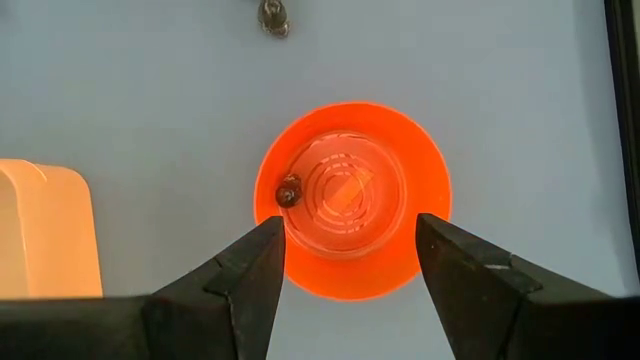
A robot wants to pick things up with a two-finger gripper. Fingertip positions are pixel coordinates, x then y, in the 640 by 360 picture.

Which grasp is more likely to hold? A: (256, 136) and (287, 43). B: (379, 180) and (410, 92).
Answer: B

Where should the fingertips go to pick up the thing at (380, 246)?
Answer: [[371, 153], [399, 108]]

